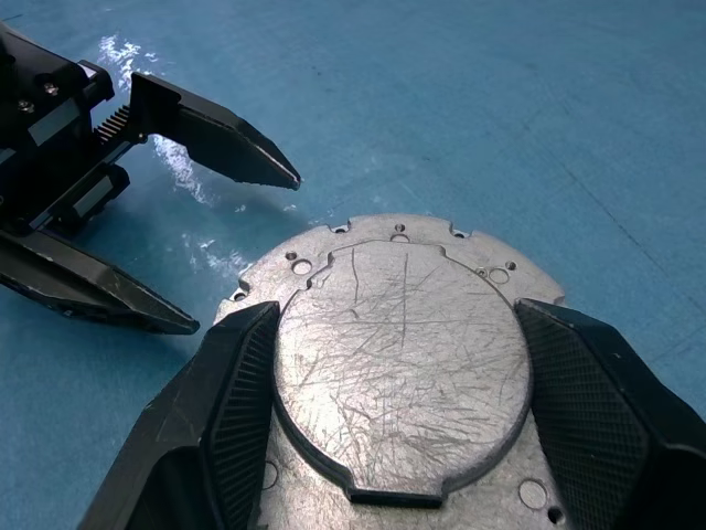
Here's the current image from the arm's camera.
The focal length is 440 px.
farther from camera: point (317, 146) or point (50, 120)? point (317, 146)
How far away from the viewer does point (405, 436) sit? 78 millimetres
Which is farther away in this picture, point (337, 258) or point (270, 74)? point (270, 74)
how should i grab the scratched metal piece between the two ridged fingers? close both fingers evenly on its opposite sides so it stays centered and doesn't slip.
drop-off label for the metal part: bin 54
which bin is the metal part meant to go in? it's meant to go in bin 54.
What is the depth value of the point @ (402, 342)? 92 millimetres
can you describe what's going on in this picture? two ridged black gripper fingers are on either side of a scratched silver metal piece that sits on a metal plate with small holes. another black gripper with pointed jaws is open at the upper left. everything is over a blue surface with some scuffs and shiny spots.
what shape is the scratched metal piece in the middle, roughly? roughly round, with notched edges
